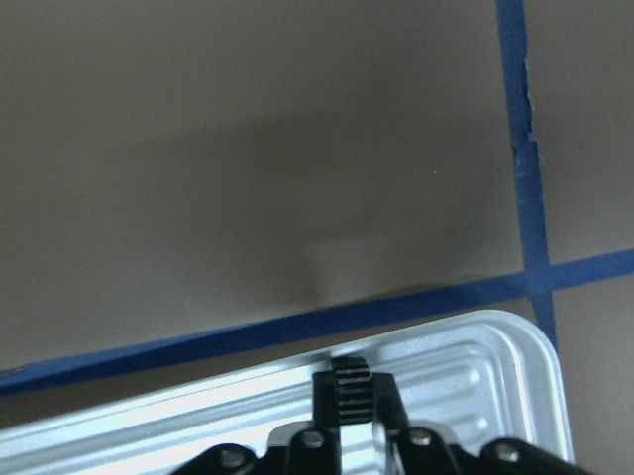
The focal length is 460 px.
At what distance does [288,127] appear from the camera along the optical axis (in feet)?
0.52

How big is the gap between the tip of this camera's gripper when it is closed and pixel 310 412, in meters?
0.02

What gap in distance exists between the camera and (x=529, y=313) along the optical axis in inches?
6.84

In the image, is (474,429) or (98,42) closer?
(98,42)

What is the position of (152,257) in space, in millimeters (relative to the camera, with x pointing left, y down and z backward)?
(58, 7, -159)

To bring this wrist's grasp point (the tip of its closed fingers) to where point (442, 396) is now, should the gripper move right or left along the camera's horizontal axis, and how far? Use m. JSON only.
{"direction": "right", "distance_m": 0.034}

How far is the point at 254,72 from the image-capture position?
0.15 meters

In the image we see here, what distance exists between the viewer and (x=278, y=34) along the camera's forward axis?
155mm

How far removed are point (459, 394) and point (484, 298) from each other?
3.7 cm

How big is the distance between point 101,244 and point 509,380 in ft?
0.51

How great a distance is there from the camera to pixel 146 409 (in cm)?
15.9

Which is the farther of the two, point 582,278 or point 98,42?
point 582,278

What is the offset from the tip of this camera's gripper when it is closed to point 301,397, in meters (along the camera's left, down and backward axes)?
(0.018, 0.000, -0.006)

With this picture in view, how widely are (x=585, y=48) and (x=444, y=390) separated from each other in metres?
0.13

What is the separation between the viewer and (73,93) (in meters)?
0.15

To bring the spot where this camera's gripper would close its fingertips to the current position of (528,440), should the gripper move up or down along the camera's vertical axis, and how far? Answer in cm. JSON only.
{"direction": "down", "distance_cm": 2.0}

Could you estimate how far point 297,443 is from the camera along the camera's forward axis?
0.371 ft

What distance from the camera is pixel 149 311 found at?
16.1cm

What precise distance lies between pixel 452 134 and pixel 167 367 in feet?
0.43

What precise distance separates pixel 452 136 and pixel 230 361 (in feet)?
0.37

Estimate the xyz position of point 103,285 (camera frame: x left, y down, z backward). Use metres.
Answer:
(0.074, 0.017, -0.159)

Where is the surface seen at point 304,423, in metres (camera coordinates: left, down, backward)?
(0.004, 0.050, -0.125)

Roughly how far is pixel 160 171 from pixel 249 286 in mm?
50

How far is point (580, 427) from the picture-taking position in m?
0.18
